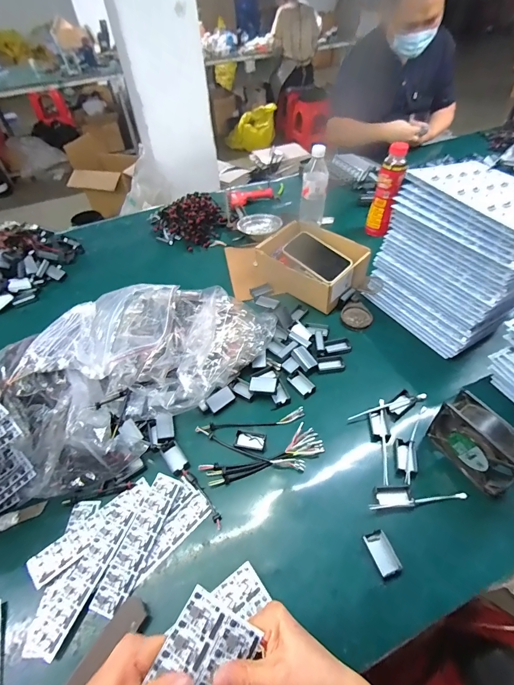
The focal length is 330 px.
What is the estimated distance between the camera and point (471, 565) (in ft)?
1.459

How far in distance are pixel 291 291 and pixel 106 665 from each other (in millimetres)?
692

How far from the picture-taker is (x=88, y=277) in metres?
0.930

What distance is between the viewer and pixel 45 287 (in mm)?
858

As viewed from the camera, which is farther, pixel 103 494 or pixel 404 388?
pixel 404 388

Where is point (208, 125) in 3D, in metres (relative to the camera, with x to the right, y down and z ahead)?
(-0.269, -1.206, 1.849)

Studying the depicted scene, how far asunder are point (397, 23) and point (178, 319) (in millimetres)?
1295

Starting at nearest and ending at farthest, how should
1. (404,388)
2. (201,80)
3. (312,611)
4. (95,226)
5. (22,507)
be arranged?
1. (312,611)
2. (22,507)
3. (404,388)
4. (95,226)
5. (201,80)

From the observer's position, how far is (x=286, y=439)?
56.2 cm

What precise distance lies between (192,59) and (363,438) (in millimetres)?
1939

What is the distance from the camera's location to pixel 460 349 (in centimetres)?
62.8

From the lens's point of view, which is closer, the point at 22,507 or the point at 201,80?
the point at 22,507

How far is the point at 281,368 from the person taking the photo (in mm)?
655

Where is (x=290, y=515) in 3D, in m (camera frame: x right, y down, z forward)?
(0.048, 0.254, 0.487)

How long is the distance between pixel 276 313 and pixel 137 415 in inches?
13.68

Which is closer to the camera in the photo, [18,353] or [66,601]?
[66,601]

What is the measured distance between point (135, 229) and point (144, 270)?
0.638ft

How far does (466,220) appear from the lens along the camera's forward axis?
0.534 m

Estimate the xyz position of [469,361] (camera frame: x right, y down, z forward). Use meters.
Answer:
(0.419, 0.038, 0.653)

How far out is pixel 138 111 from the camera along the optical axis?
1741 millimetres

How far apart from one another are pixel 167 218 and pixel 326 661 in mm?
1026

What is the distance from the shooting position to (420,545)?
0.457 metres

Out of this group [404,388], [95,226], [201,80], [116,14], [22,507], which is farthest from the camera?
[201,80]
